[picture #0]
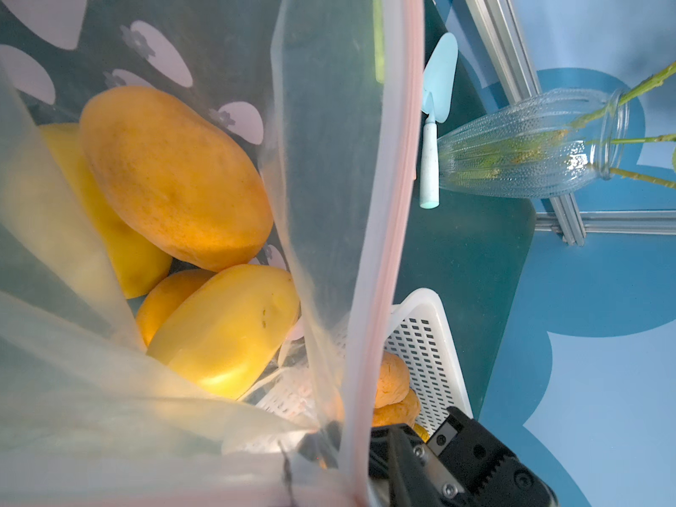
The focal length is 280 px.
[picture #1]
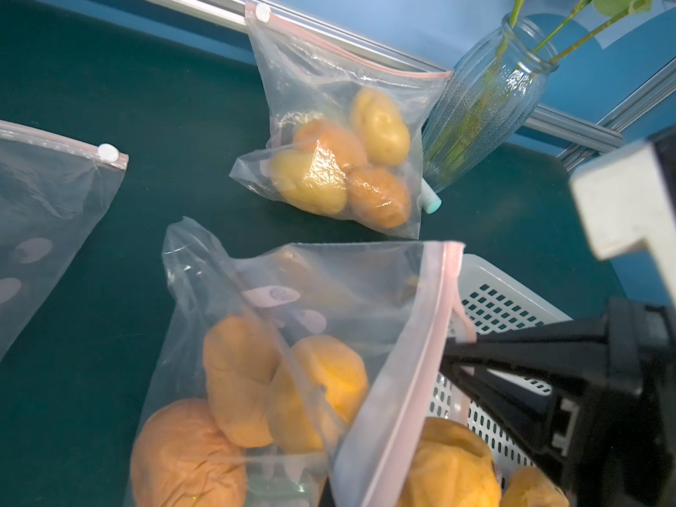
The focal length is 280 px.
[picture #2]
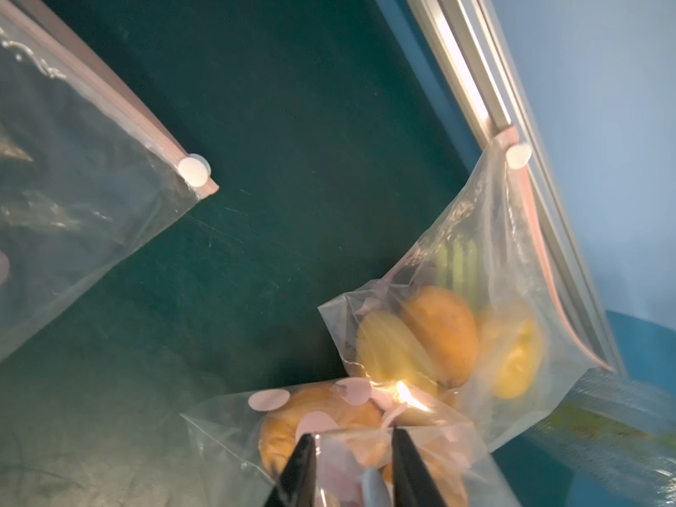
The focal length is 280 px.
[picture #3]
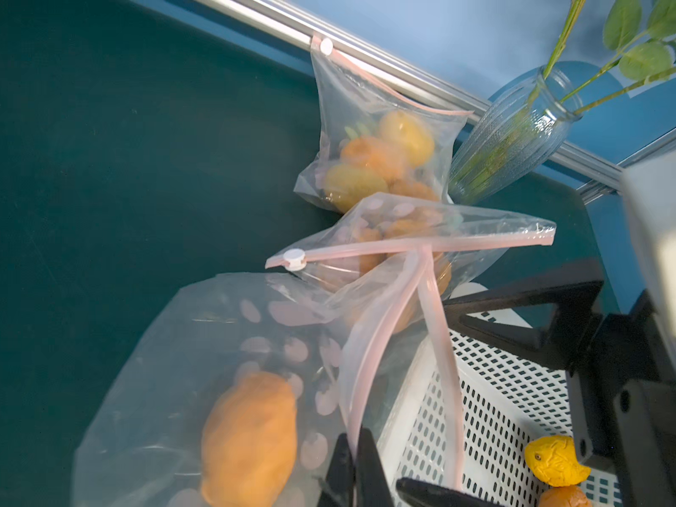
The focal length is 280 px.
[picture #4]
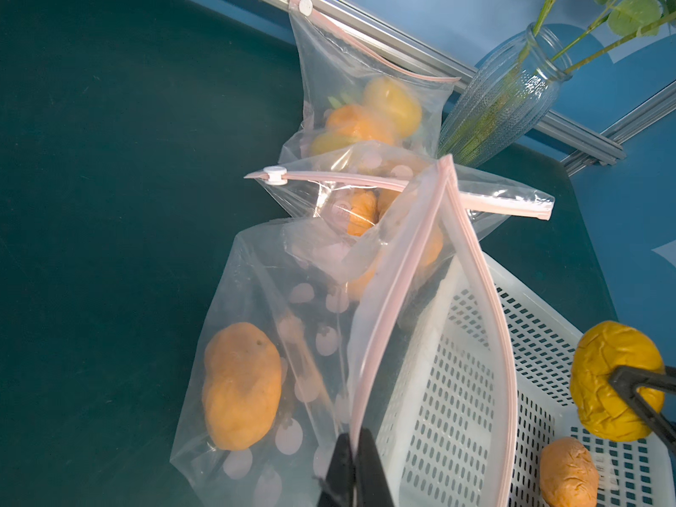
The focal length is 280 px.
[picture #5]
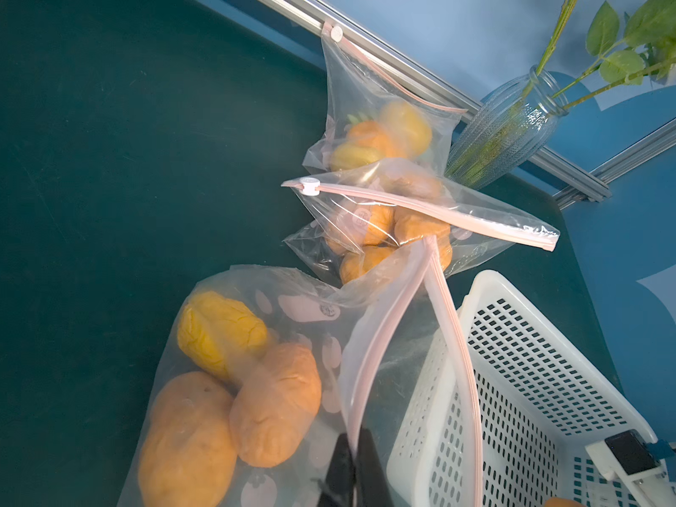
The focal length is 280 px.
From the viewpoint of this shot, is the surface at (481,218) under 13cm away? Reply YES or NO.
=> NO
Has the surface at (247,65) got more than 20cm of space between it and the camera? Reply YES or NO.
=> YES
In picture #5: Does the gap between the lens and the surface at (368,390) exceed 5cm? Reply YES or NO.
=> YES
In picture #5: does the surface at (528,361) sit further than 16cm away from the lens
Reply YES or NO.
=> YES
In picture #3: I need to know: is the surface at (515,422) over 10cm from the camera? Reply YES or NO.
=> YES
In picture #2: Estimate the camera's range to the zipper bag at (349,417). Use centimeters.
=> It's roughly 15.0cm from the lens.
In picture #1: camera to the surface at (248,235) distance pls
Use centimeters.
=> It's roughly 30.2cm from the lens.
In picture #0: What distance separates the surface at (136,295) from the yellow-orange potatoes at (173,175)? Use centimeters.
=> They're about 9.1cm apart.
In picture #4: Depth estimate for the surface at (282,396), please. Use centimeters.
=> 24.7cm, roughly.
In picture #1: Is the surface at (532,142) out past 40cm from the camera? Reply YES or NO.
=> YES
